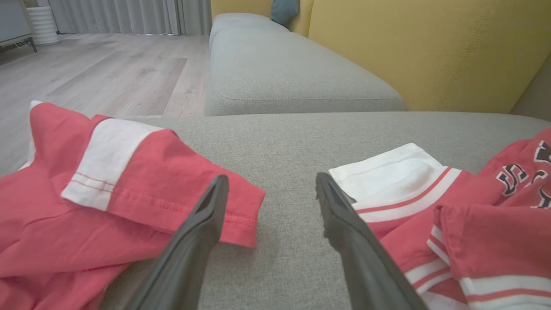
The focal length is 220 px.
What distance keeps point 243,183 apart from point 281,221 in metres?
0.054

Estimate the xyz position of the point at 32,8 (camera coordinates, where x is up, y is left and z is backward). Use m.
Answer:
(1.454, 2.402, -2.031)

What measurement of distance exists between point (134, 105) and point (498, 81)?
1508mm

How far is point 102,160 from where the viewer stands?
0.476 ft

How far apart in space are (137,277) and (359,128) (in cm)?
33.2

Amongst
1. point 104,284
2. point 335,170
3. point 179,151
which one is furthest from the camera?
point 335,170

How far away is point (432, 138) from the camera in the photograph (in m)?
0.339

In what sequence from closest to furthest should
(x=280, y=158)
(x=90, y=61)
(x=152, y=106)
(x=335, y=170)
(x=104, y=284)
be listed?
(x=104, y=284)
(x=335, y=170)
(x=280, y=158)
(x=152, y=106)
(x=90, y=61)

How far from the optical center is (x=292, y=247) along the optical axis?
0.574ft

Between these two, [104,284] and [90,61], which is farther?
[90,61]

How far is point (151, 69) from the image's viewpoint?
1.771 meters

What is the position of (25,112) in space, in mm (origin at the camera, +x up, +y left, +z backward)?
(219, 1278, -1062)

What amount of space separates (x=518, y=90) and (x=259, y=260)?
2.845 feet

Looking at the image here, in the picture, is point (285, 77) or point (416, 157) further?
point (285, 77)

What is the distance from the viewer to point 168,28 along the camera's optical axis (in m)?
3.085

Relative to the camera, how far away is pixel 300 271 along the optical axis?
0.160 meters

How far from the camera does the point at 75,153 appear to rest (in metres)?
0.167

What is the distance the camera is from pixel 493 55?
0.531 metres

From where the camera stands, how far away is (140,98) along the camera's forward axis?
1299 millimetres

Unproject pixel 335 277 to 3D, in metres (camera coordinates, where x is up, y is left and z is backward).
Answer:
(-0.089, -0.043, -0.159)

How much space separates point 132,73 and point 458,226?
204.3cm

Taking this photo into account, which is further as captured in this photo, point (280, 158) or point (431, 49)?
point (431, 49)

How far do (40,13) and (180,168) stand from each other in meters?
3.351
